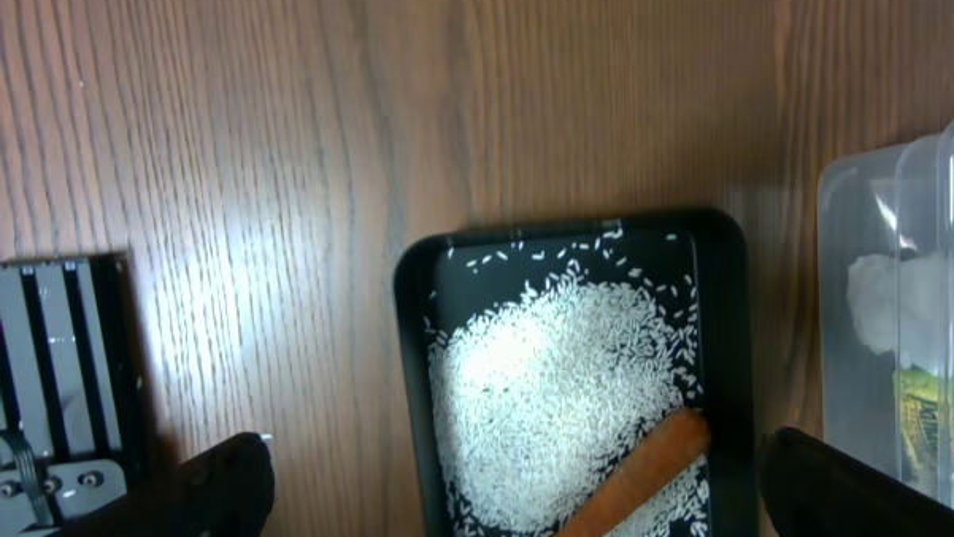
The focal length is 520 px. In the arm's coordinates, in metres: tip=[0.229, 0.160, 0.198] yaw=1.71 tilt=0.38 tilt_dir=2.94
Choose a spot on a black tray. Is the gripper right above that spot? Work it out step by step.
Black tray: pixel (689, 242)
Where the gripper would land: (463, 297)
Offset right in the image ≈ 0.136 m
Offset up in the image ≈ 0.032 m
Image right, in the arm's axes = (cos(yaw), sin(yaw)) = (cos(1.71), sin(1.71)) = (-0.139, 0.990)
Image up, in the arm's axes = (-sin(yaw), cos(yaw)) = (-0.990, -0.139)
Move = offset right × image right + offset up × image up = 0.136 × (-0.139, 0.990) + 0.032 × (-0.990, -0.139) = (-0.051, 0.130) m
New position = tip + move = (0.229, 0.160) + (-0.051, 0.130) = (0.178, 0.290) m
Length of the move = √((-0.051)² + 0.130²) = 0.140 m
Lined up (within 0.02 m)? 0.140 ≥ 0.02, so no
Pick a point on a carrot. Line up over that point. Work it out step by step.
Carrot: pixel (675, 442)
Where the gripper would land: (463, 297)
Offset right in the image ≈ 0.122 m
Offset up in the image ≈ -0.083 m
Image right, in the arm's axes = (cos(yaw), sin(yaw)) = (cos(1.71), sin(1.71)) = (-0.139, 0.990)
Image up, in the arm's axes = (-sin(yaw), cos(yaw)) = (-0.990, -0.139)
Move = offset right × image right + offset up × image up = 0.122 × (-0.139, 0.990) + (-0.083) × (-0.990, -0.139) = (0.065, 0.132) m
New position = tip + move = (0.229, 0.160) + (0.065, 0.132) = (0.294, 0.292) m
Length of the move = √(0.065² + 0.132²) = 0.147 m
Already lined up (within 0.02 m)? 0.147 ≥ 0.02, so no
